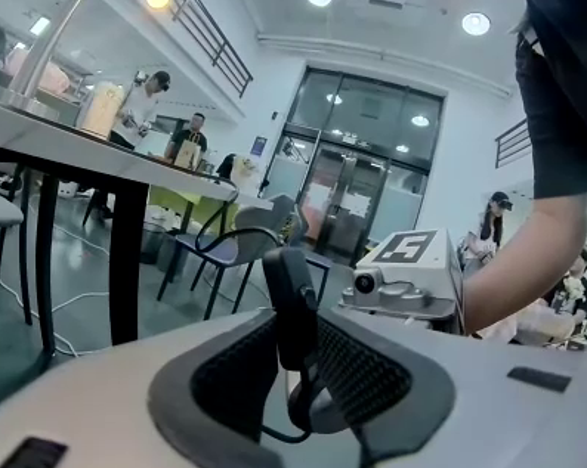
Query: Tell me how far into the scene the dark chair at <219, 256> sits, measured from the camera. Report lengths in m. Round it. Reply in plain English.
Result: Approximately 1.1 metres.
